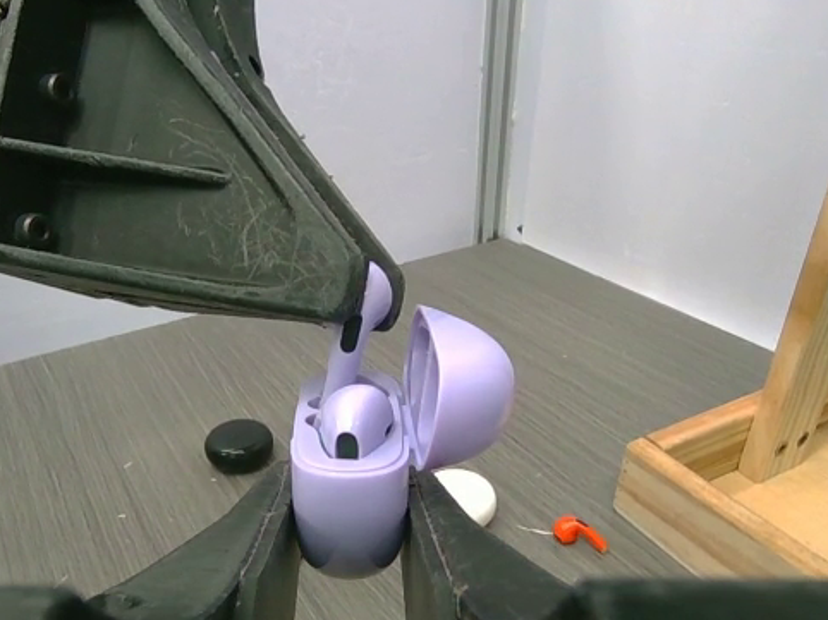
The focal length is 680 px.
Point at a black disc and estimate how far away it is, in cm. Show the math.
Pixel: (237, 445)
Edge pixels: (205, 446), (272, 446)
Size in pixels = 272 - 205 = 67 px
Real size ≈ 4.7 cm
Depth = focal length × real size / size in pixels = 680 × 4.7 / 67 = 47.7 cm
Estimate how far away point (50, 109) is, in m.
0.139
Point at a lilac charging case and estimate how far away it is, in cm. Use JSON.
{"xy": [450, 406], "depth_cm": 10.7}
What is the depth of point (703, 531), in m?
0.368
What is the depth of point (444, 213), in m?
0.865
